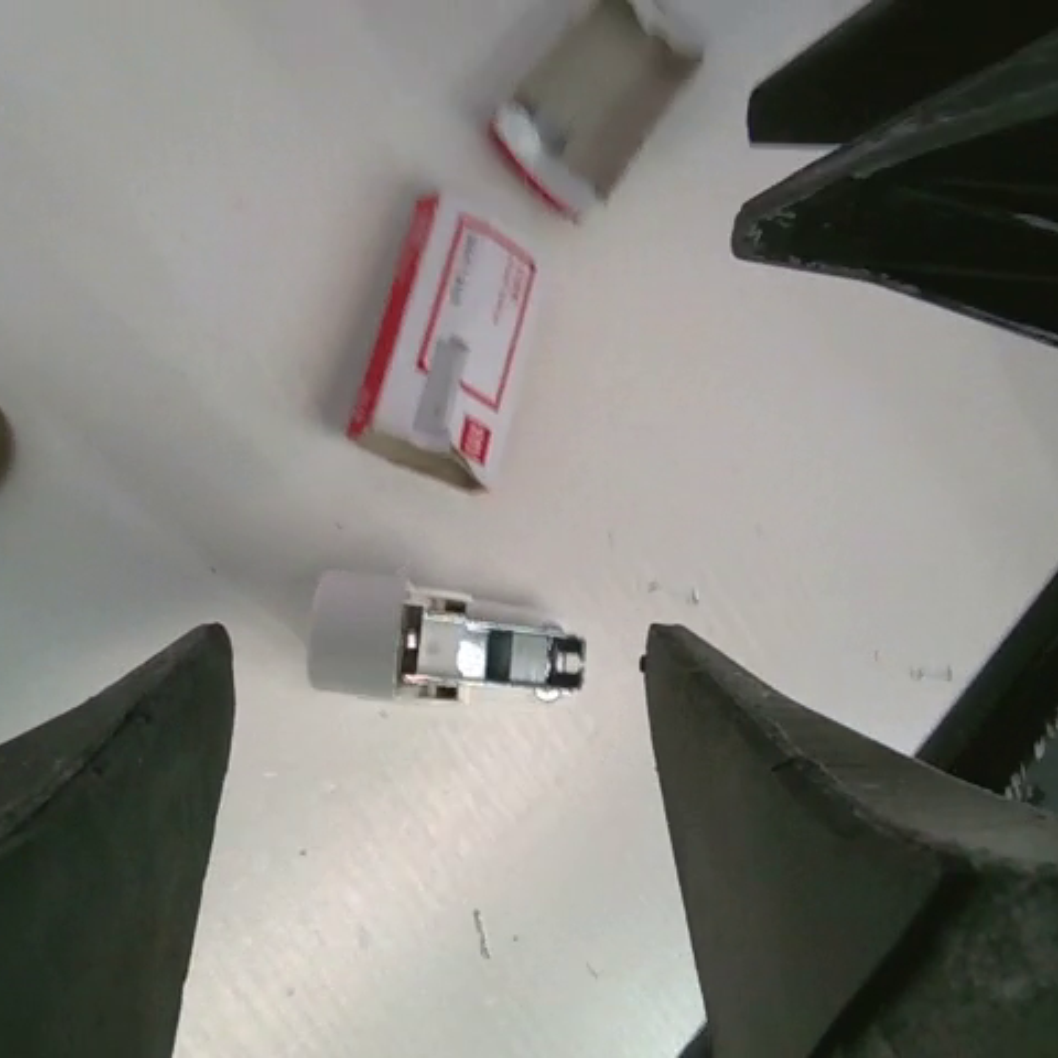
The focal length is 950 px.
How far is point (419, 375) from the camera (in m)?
0.23
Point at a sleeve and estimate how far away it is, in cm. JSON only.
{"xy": [448, 340], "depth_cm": 23.3}
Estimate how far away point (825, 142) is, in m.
0.21
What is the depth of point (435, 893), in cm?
23.8
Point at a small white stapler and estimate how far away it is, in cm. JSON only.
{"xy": [437, 642], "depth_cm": 22.2}
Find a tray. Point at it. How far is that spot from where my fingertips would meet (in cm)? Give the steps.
Where the fingertips would meet: at (439, 648), depth ≈ 14.9 cm
Tray: at (591, 100), depth ≈ 27.4 cm
Forward = object depth − fingertip depth = 27.4 − 14.9 = 12.5 cm
Right of the fingertips ≈ 4.2 cm
Down from the fingertips ≈ -14.3 cm
Total distance = √(forward² + right² + down²) = √(12.5² + 4.2² + (-14.3)²) = 19.5 cm
